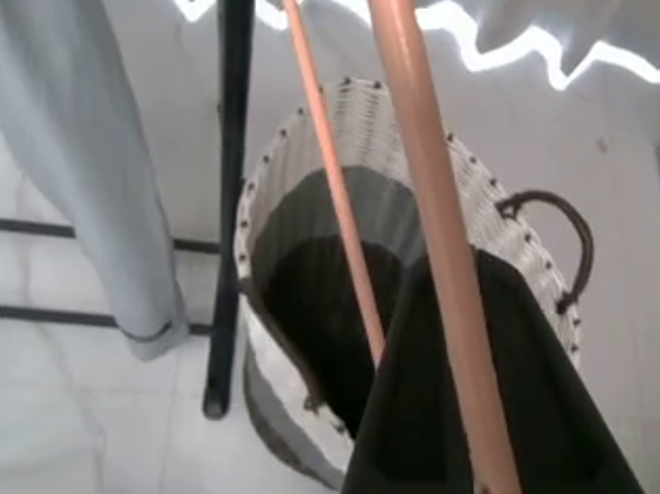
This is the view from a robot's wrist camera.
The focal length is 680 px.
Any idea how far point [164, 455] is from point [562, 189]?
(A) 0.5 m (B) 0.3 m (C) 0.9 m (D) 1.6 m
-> C
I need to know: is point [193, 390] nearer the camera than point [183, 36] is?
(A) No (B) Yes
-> B
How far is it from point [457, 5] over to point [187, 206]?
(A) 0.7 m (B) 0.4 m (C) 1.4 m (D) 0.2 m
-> A
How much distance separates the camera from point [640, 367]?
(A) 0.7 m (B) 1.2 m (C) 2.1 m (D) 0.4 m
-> B
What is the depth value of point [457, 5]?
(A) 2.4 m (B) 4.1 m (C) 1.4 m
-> C
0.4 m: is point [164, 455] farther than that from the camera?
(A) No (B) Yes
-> B
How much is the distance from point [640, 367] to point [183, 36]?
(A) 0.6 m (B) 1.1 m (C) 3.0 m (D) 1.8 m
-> B
